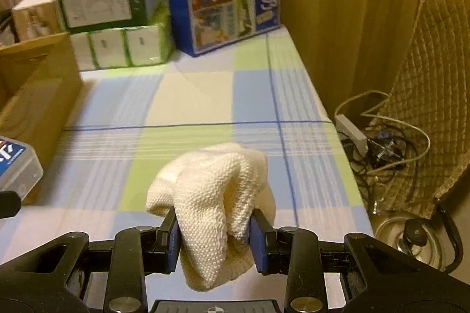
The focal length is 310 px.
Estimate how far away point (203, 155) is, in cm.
13.5
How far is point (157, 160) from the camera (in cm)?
44.7
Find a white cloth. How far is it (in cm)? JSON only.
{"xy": [214, 188], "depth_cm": 12.0}
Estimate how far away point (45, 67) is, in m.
0.447
